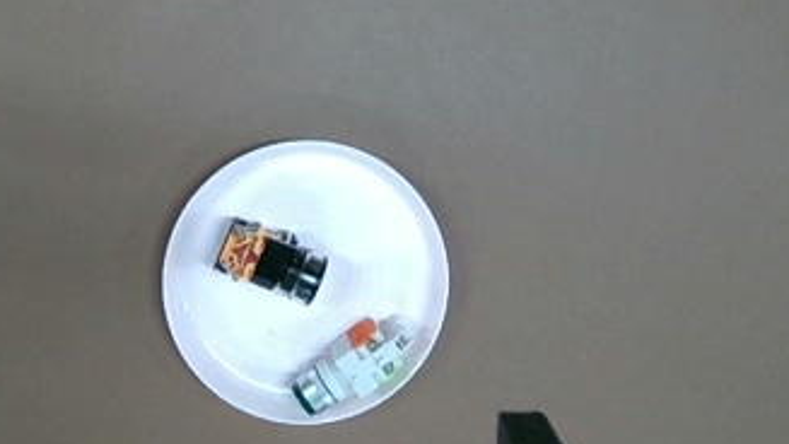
the plate located at column 247, row 341 breadth ... 19 centimetres.
